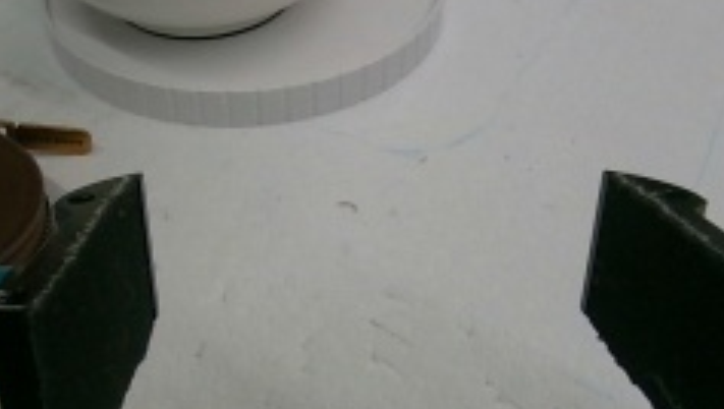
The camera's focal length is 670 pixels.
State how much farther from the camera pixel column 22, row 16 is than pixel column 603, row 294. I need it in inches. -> Roughly 6.5 in
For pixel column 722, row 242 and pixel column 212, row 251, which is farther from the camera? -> Pixel column 212, row 251
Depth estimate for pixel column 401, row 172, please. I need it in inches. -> Roughly 8.8 in
